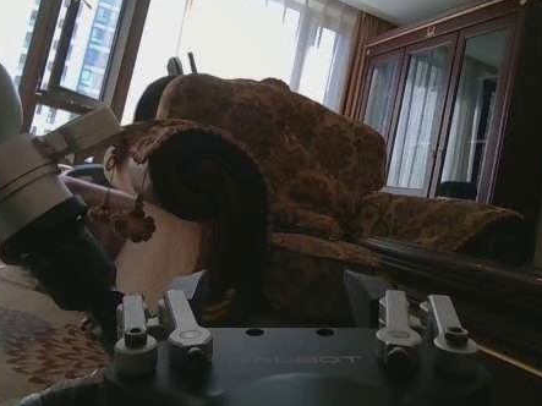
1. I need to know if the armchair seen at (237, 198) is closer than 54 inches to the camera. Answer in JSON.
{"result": true}
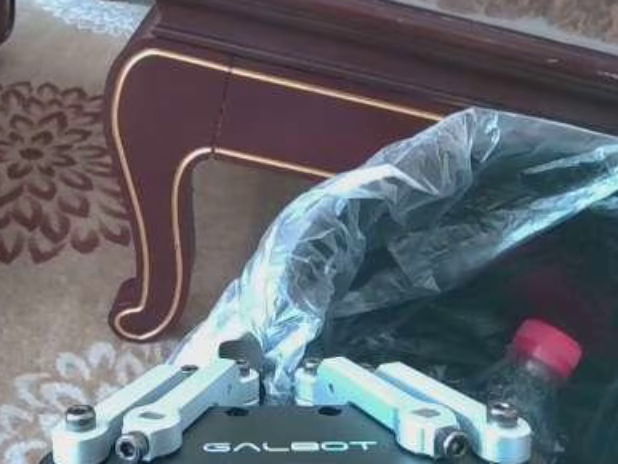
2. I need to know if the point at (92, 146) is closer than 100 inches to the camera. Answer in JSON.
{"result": true}
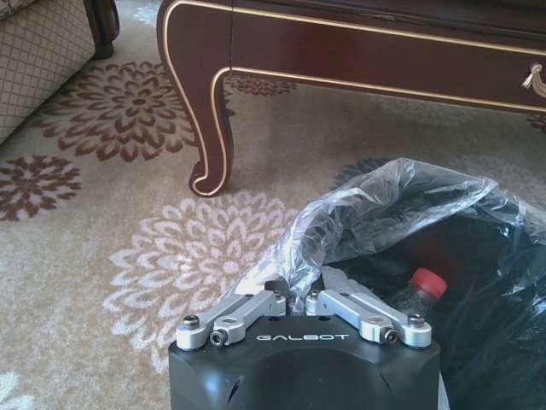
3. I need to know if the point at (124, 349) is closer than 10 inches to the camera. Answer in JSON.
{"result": false}
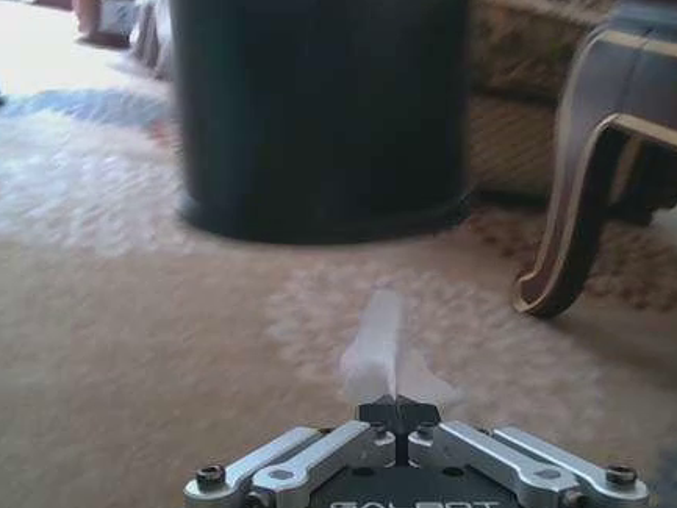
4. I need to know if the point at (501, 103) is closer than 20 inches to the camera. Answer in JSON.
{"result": false}
